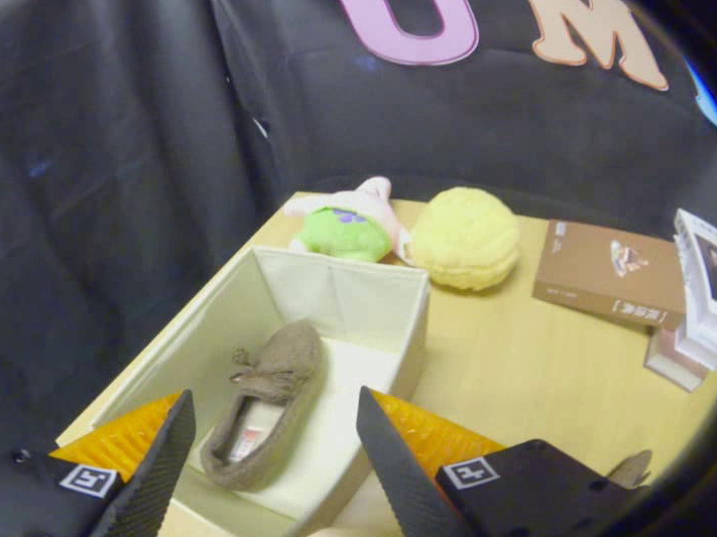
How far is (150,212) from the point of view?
2.156 feet

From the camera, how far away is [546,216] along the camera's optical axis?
0.67 m

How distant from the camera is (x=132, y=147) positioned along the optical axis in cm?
57.1

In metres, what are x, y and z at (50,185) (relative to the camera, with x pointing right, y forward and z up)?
(-0.613, 0.439, 0.206)

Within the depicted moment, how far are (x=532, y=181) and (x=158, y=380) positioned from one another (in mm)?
777

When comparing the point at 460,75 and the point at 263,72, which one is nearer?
the point at 460,75

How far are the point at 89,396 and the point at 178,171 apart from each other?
2.387ft

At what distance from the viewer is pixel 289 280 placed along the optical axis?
35.5 centimetres

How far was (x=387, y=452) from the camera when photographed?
103 millimetres

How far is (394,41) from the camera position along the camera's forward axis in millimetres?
540

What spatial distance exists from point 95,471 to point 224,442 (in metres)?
0.30

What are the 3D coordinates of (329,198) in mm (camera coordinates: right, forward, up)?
(-44, 526, 129)

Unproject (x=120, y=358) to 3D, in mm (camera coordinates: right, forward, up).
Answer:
(-594, 659, -273)

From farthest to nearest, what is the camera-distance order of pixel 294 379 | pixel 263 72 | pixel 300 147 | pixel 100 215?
1. pixel 300 147
2. pixel 263 72
3. pixel 100 215
4. pixel 294 379

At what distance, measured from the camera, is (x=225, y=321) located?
0.33 meters

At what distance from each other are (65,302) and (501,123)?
1046 millimetres

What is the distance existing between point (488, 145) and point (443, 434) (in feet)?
2.29

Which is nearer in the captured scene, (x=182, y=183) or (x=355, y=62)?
(x=355, y=62)

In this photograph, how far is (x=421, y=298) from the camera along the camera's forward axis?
0.26 m

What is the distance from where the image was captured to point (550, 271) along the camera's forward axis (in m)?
0.42

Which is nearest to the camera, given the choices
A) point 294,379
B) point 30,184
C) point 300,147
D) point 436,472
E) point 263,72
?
point 436,472

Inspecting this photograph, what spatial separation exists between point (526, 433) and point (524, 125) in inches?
24.17

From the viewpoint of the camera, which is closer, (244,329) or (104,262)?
(244,329)
